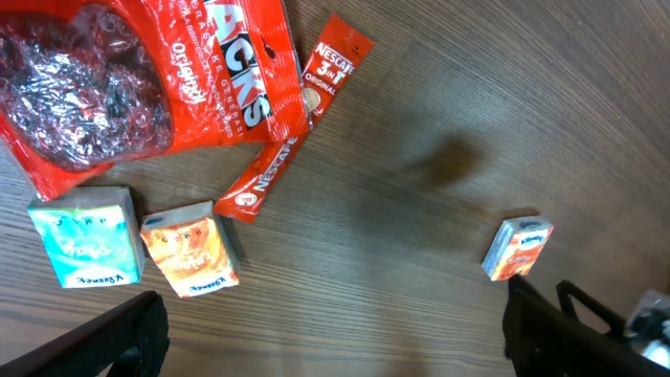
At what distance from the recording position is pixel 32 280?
0.258 metres

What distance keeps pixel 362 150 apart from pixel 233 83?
0.382ft

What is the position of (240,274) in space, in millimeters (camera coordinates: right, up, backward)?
(-87, -78, -309)

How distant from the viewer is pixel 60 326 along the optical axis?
0.957 ft

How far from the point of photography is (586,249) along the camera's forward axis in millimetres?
448

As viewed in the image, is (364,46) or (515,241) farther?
(515,241)

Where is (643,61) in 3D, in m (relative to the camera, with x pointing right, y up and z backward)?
(0.260, 0.108, -0.285)

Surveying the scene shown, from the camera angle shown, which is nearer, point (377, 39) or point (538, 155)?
point (377, 39)

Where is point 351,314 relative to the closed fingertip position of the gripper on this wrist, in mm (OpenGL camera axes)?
(18, -112, -299)

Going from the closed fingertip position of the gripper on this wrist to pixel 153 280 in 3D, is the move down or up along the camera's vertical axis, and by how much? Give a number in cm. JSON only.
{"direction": "down", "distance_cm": 4.4}

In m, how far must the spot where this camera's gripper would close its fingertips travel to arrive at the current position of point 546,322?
0.052

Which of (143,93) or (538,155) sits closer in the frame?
(143,93)

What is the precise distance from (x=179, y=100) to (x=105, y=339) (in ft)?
0.427

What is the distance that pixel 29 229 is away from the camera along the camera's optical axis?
0.234 metres

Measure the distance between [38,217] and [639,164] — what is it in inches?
21.27

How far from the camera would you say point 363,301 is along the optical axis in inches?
15.15

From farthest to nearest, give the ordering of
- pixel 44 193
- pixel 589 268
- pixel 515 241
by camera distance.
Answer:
1. pixel 589 268
2. pixel 515 241
3. pixel 44 193

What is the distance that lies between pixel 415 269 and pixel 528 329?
11.79 inches

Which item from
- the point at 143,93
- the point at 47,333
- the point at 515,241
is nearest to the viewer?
the point at 143,93

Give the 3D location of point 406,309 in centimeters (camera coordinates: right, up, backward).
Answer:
(8.7, -14.9, -41.9)

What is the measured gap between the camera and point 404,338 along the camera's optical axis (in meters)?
0.461

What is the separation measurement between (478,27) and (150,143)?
0.726 ft

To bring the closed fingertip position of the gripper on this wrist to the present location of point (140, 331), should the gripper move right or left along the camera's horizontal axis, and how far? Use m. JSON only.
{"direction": "left", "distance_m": 0.048}

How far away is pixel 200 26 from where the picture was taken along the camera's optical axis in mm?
162

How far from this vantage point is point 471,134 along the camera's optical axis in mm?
285

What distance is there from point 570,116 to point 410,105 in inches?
6.32

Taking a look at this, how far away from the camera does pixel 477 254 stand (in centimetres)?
39.0
